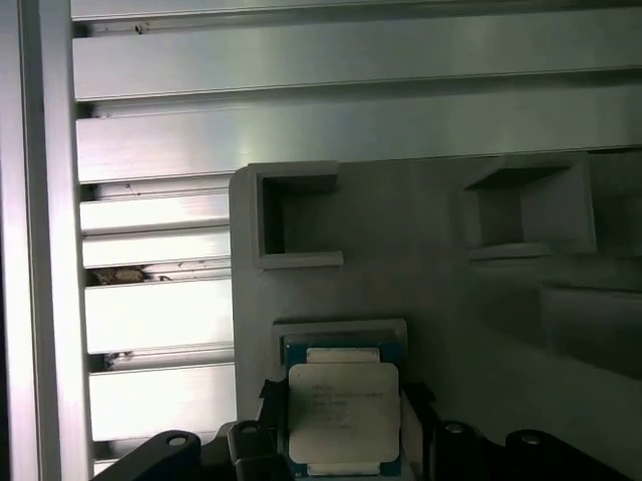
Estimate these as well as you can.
Of the two, the spot at pixel (362, 440) and the spot at pixel (100, 289), the farther is the spot at pixel (100, 289).
Of the spot at pixel (353, 93) and the spot at pixel (335, 357), the more remote from the camera is the spot at pixel (353, 93).
The distance between the lens and the spot at pixel (624, 413) is 7.2 inches.
